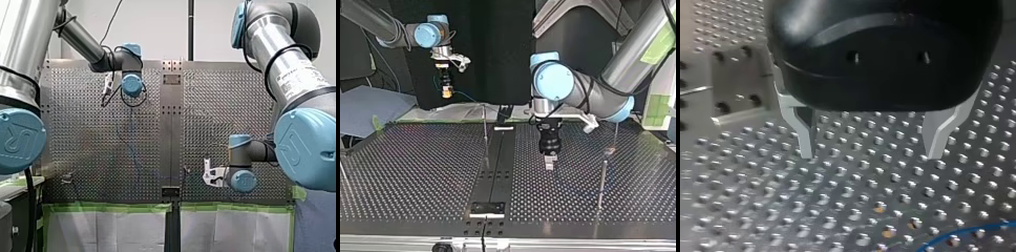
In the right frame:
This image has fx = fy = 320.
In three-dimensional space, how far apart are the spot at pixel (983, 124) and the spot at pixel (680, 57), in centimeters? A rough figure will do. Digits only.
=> 33
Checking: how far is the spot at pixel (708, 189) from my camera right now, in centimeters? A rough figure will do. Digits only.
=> 26
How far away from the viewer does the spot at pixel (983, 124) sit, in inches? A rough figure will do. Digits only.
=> 11
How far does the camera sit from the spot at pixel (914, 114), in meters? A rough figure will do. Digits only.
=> 0.30
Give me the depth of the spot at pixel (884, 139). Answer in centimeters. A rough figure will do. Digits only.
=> 28
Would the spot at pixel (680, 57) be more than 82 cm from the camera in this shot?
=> No
